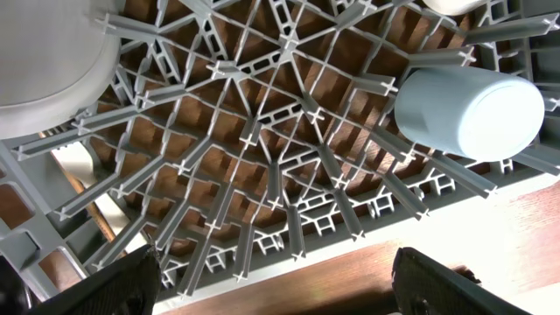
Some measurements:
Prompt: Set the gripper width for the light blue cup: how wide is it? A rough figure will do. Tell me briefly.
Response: About 6 cm, judging by the image.

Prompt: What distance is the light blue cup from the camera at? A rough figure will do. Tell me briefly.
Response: 18 cm, roughly.

